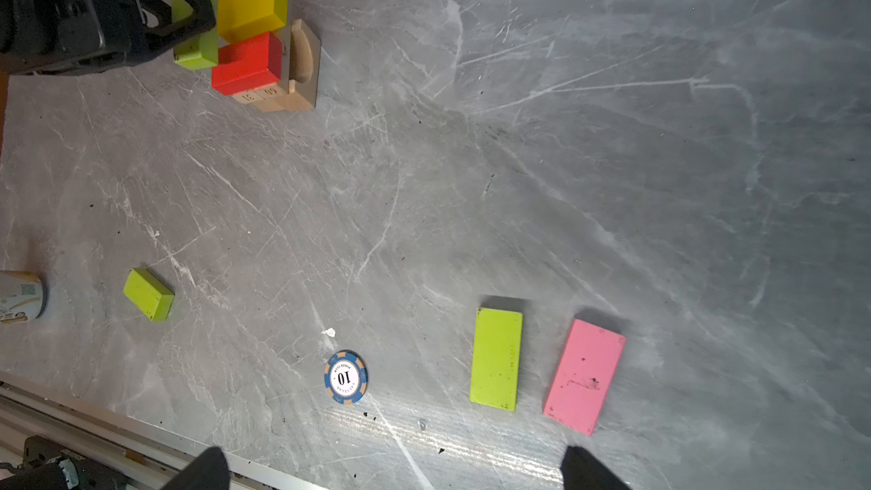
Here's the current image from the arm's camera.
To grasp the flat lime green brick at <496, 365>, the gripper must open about three centimetres.
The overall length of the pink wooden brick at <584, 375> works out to six centimetres.
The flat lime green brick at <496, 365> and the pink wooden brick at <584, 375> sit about five centimetres from each other.
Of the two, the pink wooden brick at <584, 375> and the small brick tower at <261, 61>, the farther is the small brick tower.
